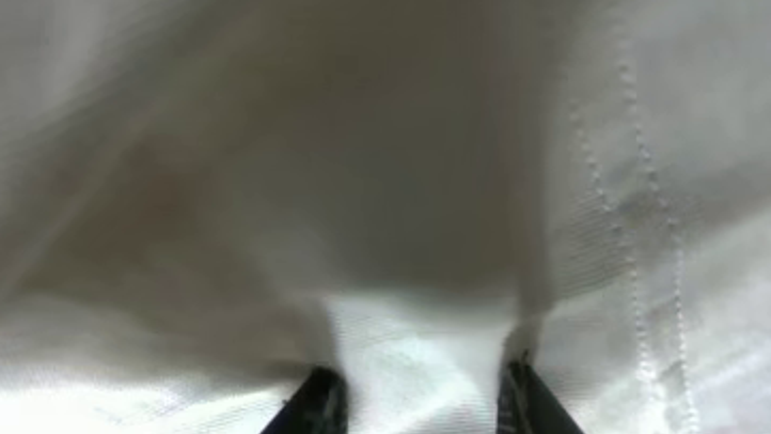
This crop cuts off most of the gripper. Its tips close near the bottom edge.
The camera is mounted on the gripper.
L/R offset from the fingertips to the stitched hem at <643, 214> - right: 0.03 meters
